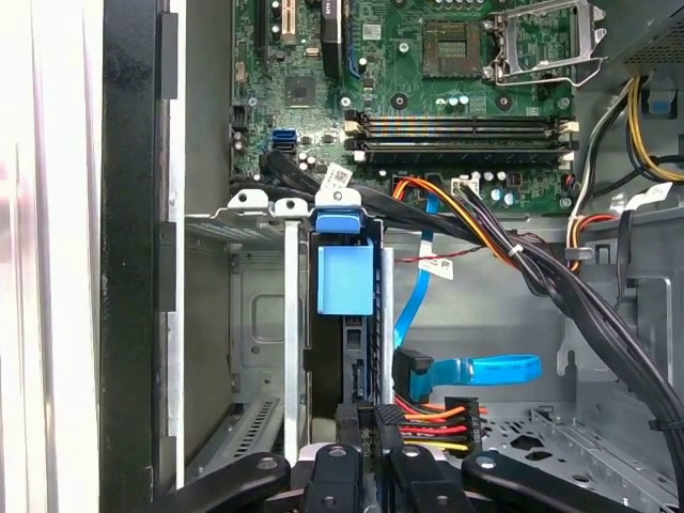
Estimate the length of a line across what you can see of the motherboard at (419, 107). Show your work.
Actual size ≈ 24.3 cm
Edges: (232, 107), (572, 107)
Size in the image = 572 − 232 = 340 px
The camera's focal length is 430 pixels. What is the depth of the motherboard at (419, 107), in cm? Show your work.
Depth = focal length × actual size / size in the image = 430 × 24.3 / 340 = 30.7 cm
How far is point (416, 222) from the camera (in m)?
0.247
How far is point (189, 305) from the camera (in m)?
0.226
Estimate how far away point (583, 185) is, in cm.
29.5
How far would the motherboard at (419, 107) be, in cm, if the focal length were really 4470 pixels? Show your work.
Depth = focal length × actual size / size in the image = 4470 × 24.3 / 340 = 319.5 cm
